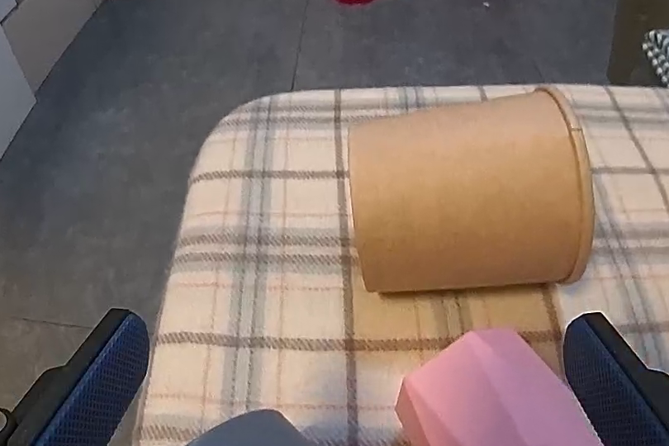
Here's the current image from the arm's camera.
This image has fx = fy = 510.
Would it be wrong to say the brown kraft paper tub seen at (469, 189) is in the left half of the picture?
yes

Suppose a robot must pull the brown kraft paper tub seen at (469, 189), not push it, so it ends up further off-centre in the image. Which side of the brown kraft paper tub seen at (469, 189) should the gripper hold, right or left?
right

